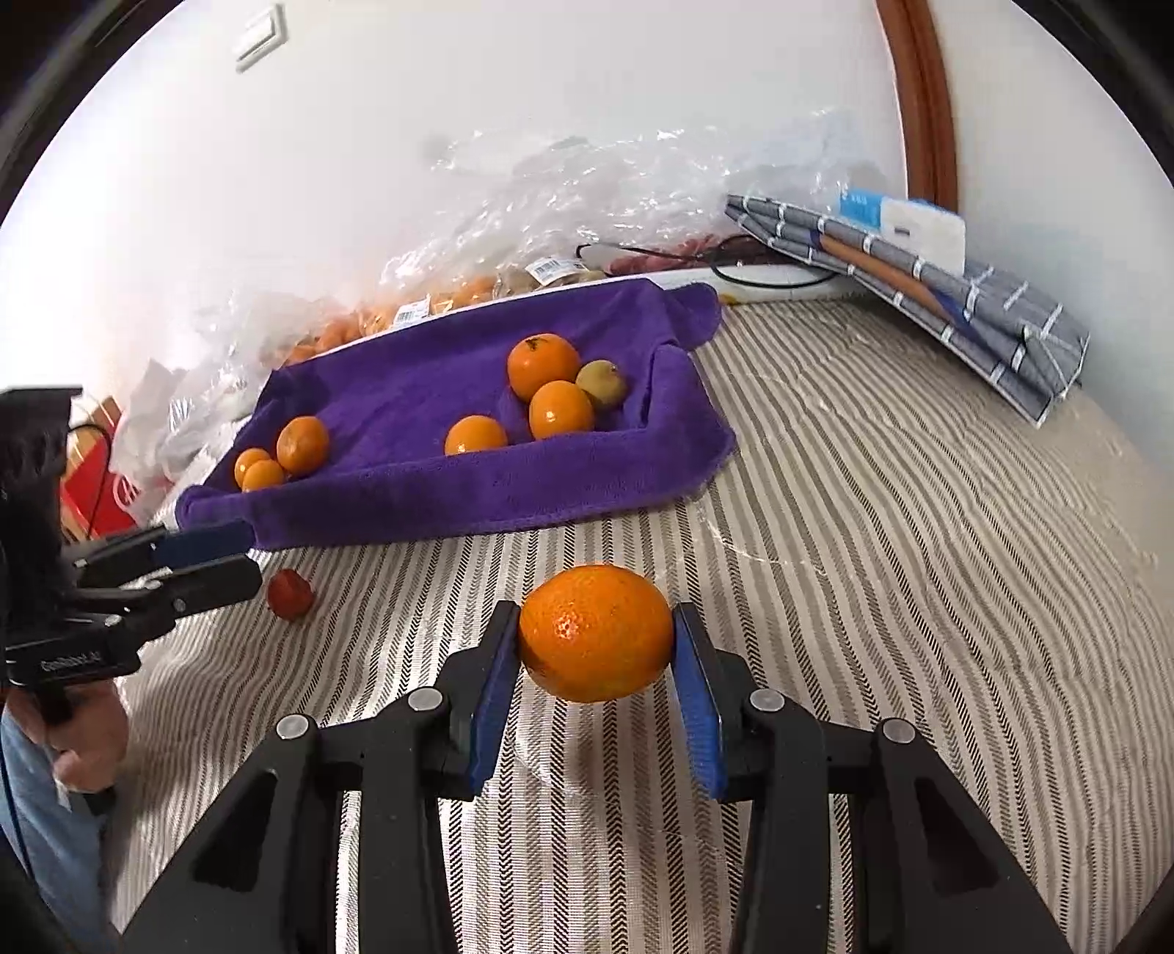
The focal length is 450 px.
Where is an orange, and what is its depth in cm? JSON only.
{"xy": [596, 627], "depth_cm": 10.0}
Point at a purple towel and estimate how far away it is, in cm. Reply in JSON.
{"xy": [389, 395], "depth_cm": 32.9}
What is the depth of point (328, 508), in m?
0.201
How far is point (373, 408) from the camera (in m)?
0.319
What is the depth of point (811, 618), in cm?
13.9
